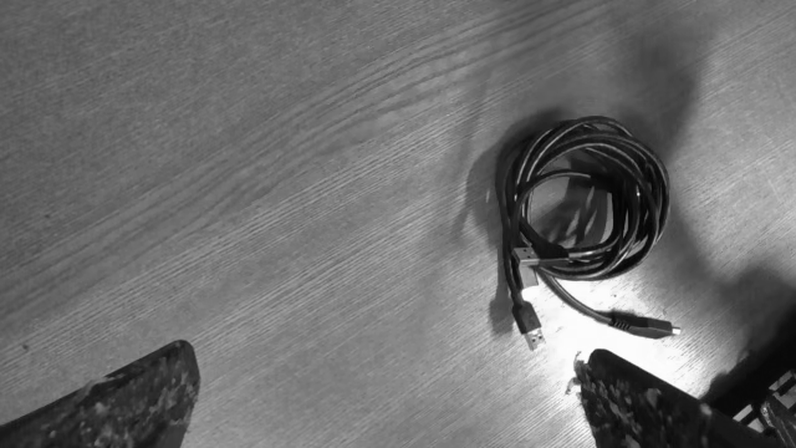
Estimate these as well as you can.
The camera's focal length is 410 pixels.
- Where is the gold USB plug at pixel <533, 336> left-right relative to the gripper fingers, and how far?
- right 9.4 centimeters
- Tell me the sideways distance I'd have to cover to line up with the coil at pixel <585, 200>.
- right 14.3 centimeters
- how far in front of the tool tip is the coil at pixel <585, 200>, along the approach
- about 21.4 centimeters
